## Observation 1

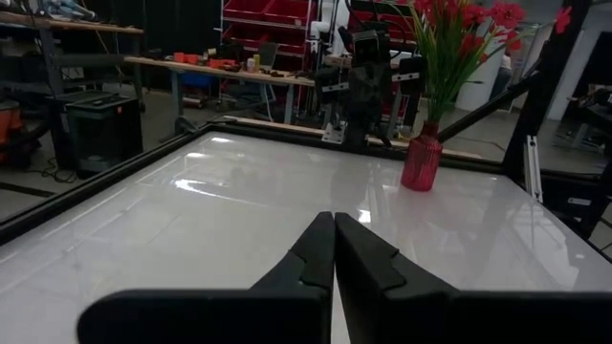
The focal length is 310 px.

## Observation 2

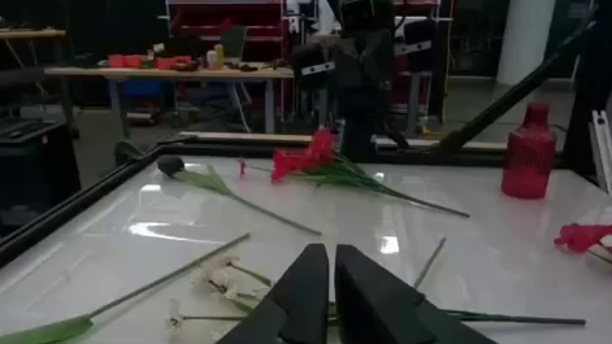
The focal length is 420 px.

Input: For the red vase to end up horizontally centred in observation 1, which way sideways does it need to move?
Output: left
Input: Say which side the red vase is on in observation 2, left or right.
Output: right
